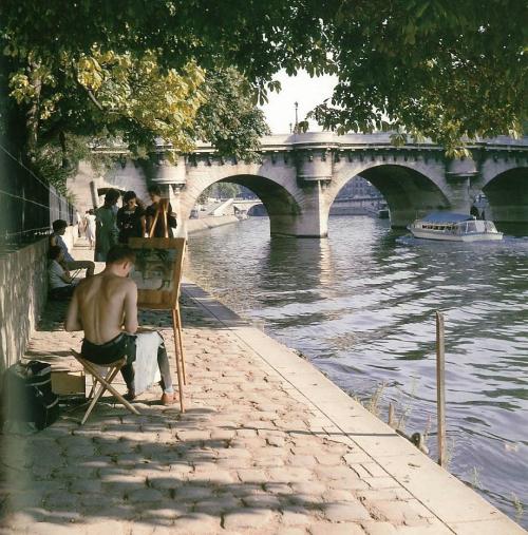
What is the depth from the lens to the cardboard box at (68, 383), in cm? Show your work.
Opposite edges: (51, 383), (85, 383)
Real size across the view: about 31.1 cm
Size in the image = 85 - 51 = 34 px
Focal length: about 730 px
Depth = focal length * real size / size in the image = 730 * 31.1 / 34 = 667.7 cm
